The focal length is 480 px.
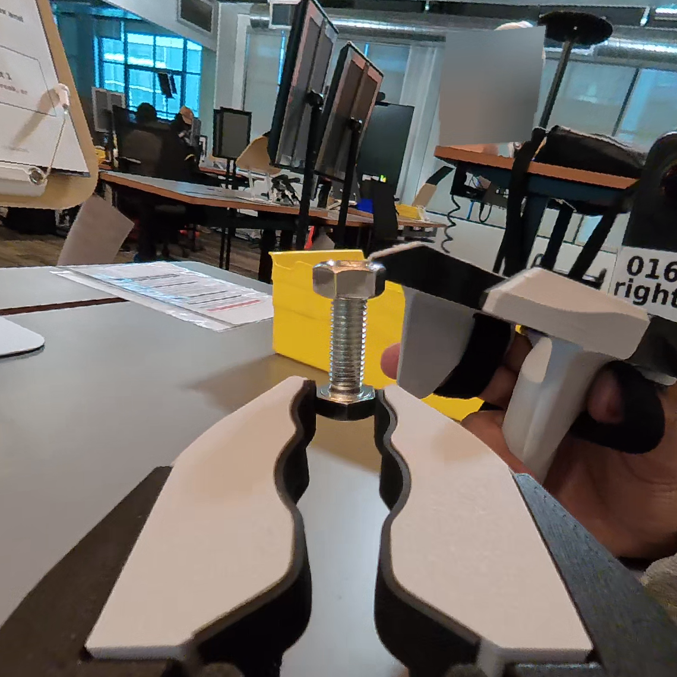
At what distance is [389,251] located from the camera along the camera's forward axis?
170 millimetres

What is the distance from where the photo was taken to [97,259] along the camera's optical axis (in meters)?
2.684

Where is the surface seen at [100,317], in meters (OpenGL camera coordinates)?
(-0.262, 0.018, -0.548)

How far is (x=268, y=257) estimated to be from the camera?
140.46 inches

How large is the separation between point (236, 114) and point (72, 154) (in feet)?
11.771

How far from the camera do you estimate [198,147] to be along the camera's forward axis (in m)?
4.779

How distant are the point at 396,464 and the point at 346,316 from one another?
0.046 metres

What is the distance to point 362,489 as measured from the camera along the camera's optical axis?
308 mm

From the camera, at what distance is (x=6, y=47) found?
40.0 centimetres

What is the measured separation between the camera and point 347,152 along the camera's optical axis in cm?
160.3

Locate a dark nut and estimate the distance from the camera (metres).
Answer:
(344, 405), 0.128 metres

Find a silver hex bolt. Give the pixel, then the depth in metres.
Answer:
(344, 341), 0.129 metres

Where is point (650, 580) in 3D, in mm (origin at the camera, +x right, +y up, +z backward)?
(155, -120, -215)

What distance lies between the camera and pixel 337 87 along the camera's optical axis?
4.614ft
